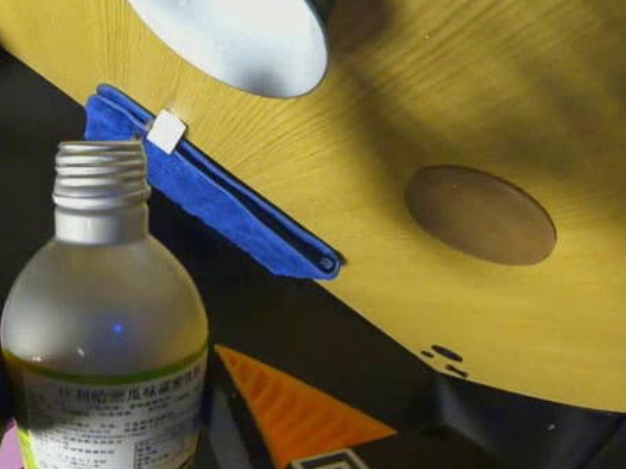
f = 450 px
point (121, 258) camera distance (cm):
10.1
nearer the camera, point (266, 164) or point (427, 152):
point (427, 152)
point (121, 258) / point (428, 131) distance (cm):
14.2
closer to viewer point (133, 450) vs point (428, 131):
point (133, 450)
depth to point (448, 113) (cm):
17.1
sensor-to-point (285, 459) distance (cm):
9.0
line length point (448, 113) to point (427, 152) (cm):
3.3
